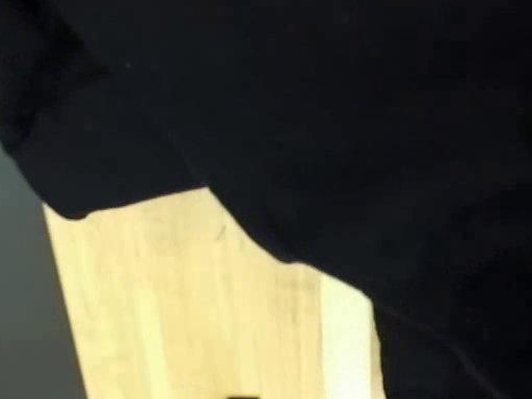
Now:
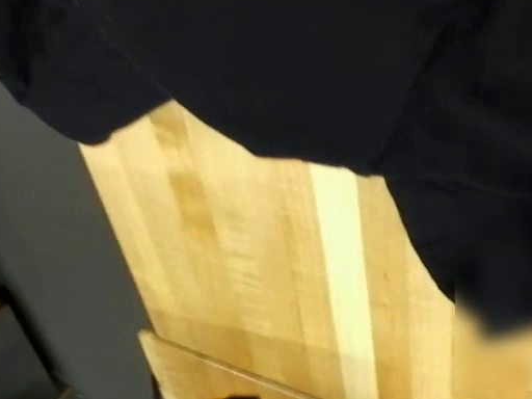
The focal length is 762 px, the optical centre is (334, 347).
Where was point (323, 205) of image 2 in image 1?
out of view
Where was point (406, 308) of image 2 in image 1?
out of view
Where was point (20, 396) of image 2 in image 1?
out of view
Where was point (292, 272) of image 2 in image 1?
out of view
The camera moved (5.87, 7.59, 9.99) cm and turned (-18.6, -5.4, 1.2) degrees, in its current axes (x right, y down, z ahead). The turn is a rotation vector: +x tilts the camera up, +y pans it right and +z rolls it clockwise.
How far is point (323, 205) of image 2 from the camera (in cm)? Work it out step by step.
In image 1: out of view, so can't triangulate
Depth by eye: about 42.0 cm
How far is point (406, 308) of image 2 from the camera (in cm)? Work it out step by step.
In image 1: out of view, so can't triangulate
Depth by eye: about 44.7 cm
